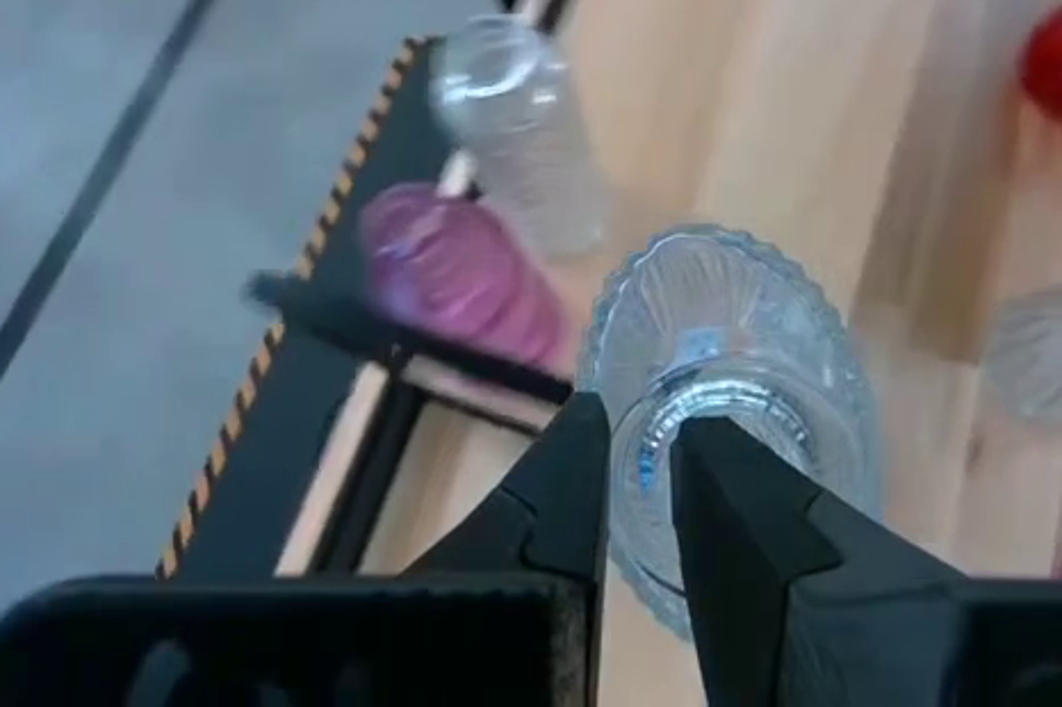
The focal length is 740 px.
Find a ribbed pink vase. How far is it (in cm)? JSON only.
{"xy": [461, 283], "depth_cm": 27.4}
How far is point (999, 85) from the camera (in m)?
0.420
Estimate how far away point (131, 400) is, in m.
1.422
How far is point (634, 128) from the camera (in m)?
0.399
